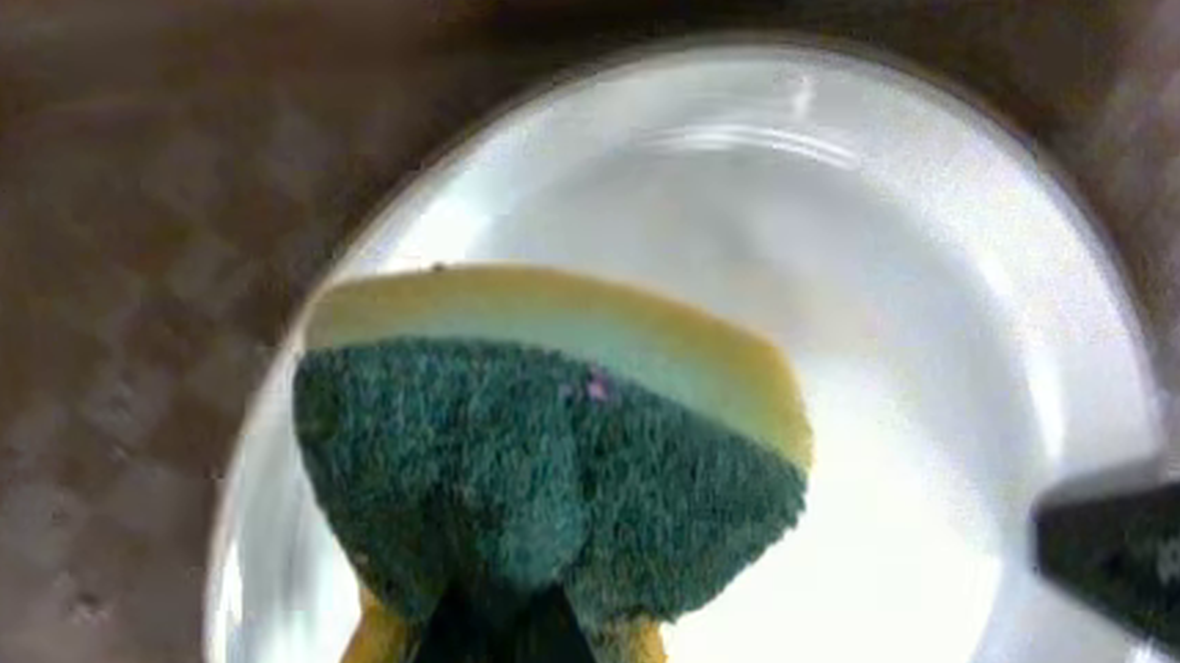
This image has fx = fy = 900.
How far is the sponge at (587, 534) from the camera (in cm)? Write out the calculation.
Actual span: about 4.5 cm
Edge pixels: (340, 536), (783, 533)
Apparent span = sqrt((783 - 340)^2 + (536 - 533)^2) = 443 px
Distance from the camera = focal length * actual span / apparent span = 900 * 4.5 / 443 = 9.1 cm
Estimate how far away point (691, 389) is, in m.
0.091
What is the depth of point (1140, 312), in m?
0.208
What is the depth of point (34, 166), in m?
0.146
